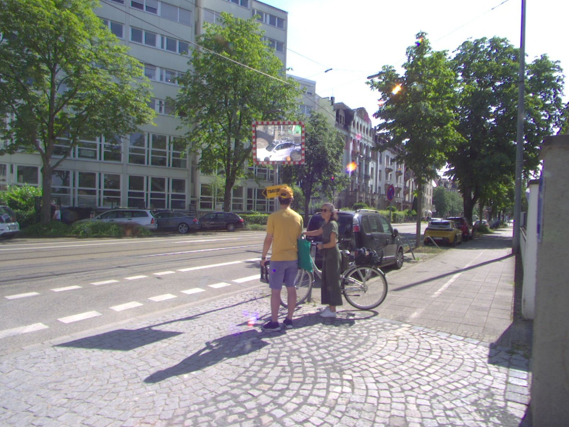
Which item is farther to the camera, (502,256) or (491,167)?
(491,167)

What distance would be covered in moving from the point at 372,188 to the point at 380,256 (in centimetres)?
6911

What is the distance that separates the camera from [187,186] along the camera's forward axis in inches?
1329

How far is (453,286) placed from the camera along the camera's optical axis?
7.37 m

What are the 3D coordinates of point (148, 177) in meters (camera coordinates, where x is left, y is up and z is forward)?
(12.15, 3.07, 32.10)

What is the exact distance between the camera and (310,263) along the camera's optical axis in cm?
447

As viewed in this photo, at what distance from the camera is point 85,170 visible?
97.4 feet

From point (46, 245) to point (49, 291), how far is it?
8861 millimetres

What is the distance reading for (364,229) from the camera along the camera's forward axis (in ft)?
26.7

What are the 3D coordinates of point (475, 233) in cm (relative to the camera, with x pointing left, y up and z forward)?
(-1648, -170, 2953)

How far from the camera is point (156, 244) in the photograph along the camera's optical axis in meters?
14.8

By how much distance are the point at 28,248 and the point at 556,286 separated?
47.4 ft

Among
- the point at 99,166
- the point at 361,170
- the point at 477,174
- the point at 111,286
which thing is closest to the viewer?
the point at 111,286

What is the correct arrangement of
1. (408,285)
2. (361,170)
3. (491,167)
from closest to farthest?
(408,285)
(491,167)
(361,170)

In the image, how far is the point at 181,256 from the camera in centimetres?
1157

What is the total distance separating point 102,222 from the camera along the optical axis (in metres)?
18.7

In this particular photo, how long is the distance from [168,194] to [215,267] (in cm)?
2518

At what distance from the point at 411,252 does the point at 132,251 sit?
32.6 ft

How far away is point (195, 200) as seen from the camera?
38.7 meters

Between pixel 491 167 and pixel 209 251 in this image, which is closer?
pixel 209 251

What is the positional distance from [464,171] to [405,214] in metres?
52.3

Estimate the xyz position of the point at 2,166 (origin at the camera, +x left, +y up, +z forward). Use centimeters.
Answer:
(2310, 370, 3008)

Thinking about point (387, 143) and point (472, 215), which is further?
point (472, 215)
